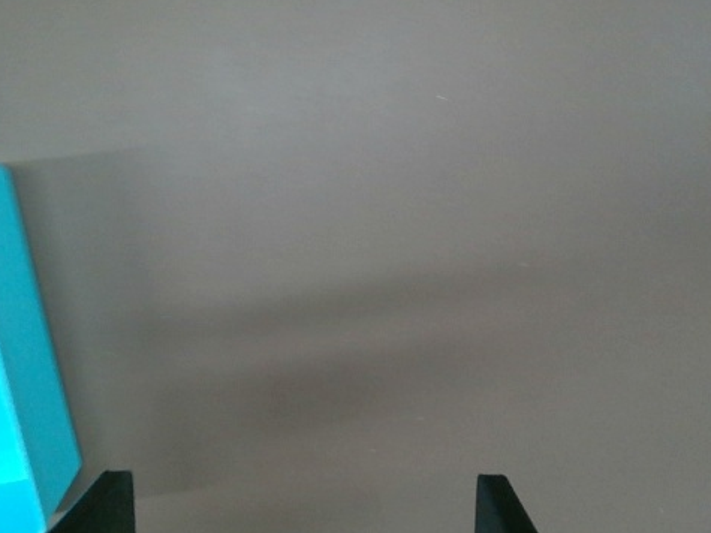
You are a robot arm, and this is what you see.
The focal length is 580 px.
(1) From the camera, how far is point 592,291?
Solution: 558 mm
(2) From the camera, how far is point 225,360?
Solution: 544 mm
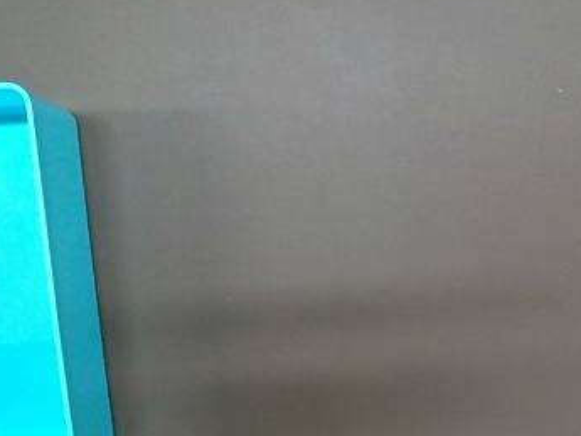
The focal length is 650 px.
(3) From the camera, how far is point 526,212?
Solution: 525 mm
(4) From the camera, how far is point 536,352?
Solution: 537 mm
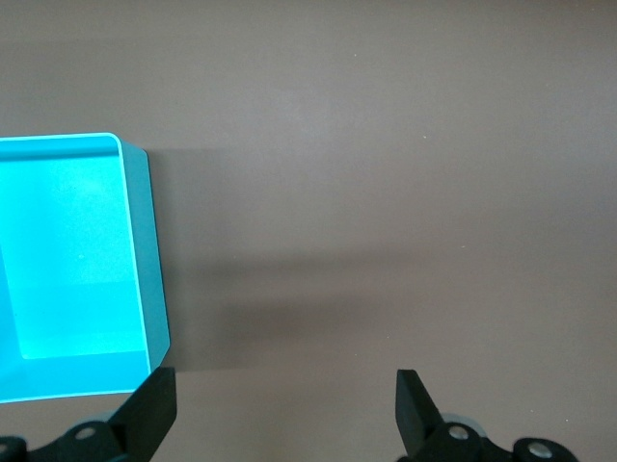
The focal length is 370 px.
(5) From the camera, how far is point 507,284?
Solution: 569 mm
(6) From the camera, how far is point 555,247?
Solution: 563 mm
